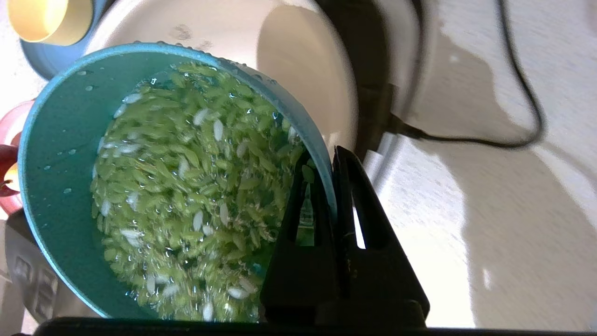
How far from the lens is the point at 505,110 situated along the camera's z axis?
316 millimetres

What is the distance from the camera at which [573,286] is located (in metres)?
0.308

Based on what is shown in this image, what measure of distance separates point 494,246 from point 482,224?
2.7 centimetres

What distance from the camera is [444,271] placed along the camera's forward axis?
0.340 m

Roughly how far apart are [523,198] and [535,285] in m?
0.095

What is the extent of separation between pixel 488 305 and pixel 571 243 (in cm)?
10.6

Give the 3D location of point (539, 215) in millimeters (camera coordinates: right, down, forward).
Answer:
(254, 50, 312)

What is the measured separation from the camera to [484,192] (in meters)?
0.325

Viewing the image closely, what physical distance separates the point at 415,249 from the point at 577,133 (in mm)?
202

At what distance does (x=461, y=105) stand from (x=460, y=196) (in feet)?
0.331

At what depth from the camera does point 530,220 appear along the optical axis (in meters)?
0.315

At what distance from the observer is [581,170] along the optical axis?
0.301 metres

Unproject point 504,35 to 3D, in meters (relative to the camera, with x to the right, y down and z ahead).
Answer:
(0.218, -0.141, 0.315)

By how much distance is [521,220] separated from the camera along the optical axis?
0.317m

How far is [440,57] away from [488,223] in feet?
0.620

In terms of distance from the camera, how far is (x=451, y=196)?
1.096 feet

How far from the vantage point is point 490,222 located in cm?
32.6

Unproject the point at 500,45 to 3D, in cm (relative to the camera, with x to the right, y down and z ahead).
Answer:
(21.4, -13.0, 31.6)
